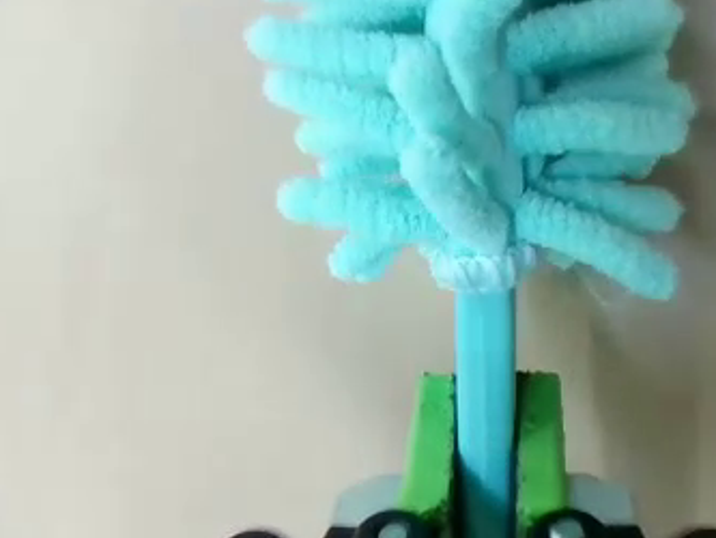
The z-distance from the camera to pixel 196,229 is 24.1 centimetres.
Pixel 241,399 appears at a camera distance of 24.3 centimetres.
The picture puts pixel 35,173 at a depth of 27.4 centimetres.
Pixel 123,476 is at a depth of 27.6 centimetres.
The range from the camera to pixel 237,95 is 22.7 centimetres.
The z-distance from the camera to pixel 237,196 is 23.2 centimetres.
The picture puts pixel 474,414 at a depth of 12.2 centimetres.
